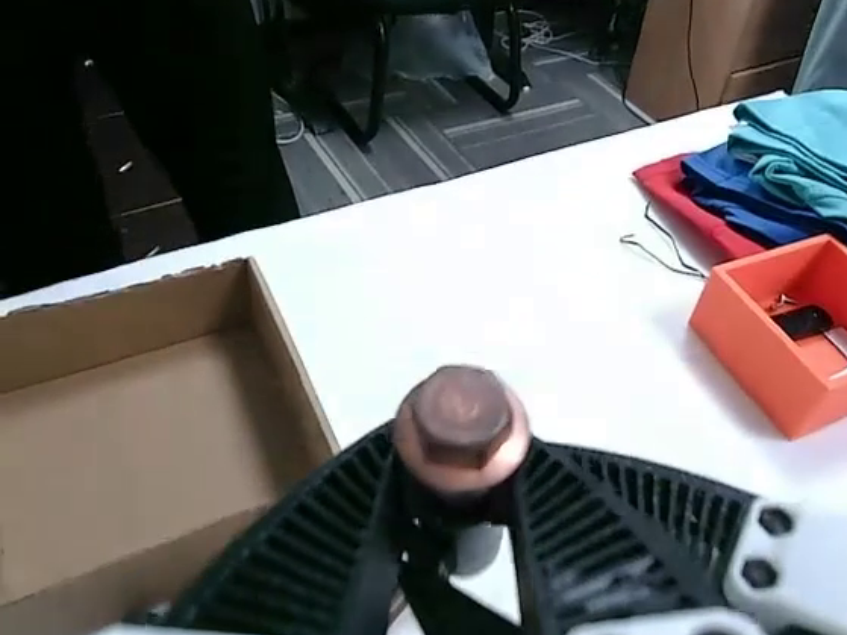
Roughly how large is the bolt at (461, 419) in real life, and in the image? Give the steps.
Real span ≈ 1.8 cm
Edges: (461, 367), (461, 466)
Span in pixels = 466 - 367 = 99 px
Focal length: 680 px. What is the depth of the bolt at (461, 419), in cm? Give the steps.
Distance = focal length · real span / span in pixels = 680 · 1.8 / 99 = 12.4 cm
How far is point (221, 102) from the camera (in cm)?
84.9
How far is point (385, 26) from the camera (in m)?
1.510
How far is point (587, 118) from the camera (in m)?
1.849
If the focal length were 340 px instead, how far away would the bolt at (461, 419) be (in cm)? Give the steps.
Distance = focal length · real span / span in pixels = 340 · 1.8 / 99 = 6.2 cm
